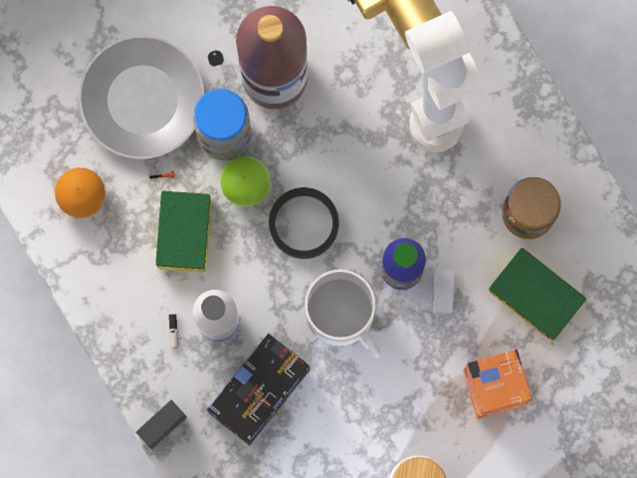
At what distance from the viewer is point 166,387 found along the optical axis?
11.213ft

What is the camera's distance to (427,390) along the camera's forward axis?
3417mm

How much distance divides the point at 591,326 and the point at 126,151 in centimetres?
65.4

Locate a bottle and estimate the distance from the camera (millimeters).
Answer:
(216,316), 3250 millimeters

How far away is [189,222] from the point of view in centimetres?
340.8

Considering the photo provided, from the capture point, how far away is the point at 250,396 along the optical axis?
334.3cm

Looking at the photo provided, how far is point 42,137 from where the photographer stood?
3462mm

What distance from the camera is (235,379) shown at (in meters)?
3.35

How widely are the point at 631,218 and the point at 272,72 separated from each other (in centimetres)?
54.9

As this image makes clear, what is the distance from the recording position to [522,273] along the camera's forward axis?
3412mm

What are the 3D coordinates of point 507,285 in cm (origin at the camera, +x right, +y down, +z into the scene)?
(24.7, 6.1, 341.0)

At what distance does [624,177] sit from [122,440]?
0.94 m

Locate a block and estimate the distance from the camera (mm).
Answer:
[443, 291], 3413 mm

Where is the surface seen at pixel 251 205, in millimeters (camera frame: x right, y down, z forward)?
(-88, -44, 3420)

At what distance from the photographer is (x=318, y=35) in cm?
348.0

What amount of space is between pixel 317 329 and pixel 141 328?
247 mm
